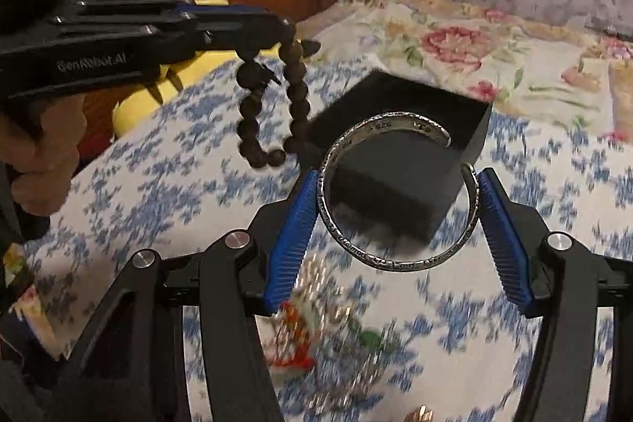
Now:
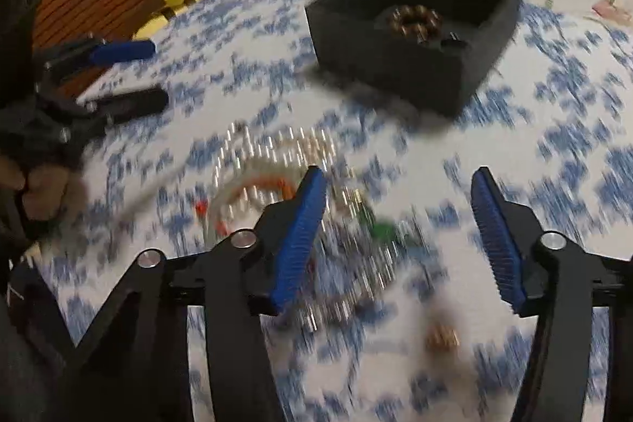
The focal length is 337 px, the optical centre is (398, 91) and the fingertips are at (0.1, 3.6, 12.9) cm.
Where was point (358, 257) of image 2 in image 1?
[350, 360]
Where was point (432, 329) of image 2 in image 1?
[411, 409]
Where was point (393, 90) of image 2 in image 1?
[373, 217]
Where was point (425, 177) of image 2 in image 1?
[402, 294]
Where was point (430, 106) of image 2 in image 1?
[405, 232]
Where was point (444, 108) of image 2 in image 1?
[418, 234]
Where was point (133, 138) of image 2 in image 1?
[134, 237]
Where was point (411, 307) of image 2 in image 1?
[394, 395]
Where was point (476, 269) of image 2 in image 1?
[445, 364]
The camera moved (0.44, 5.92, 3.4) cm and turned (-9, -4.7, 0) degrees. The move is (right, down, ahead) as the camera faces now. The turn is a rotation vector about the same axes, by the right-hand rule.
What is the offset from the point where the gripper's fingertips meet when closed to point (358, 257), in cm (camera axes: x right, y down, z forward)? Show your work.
In image 1: (350, 360)
Lens distortion: too large to triangulate
Depth ≈ 15.7 cm
Right of the camera ≈ -2.1 cm
Down from the camera ≈ 8.5 cm
Offset = (right, down, depth) − fingertips = (-2.1, 8.5, 15.7) − (0.1, 3.6, 12.9) = (-2.2, 4.9, 2.8) cm
Between the fingers? no
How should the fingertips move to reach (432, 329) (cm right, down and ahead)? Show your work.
In image 1: (411, 409)
Lens distortion: too large to triangulate
Depth ≈ 12.7 cm
Right of the camera ≈ 1.6 cm
Down from the camera ≈ 11.1 cm
Offset = (right, down, depth) − fingertips = (1.6, 11.1, 12.7) − (0.1, 3.6, 12.9) = (1.5, 7.5, -0.2) cm
Between the fingers? no
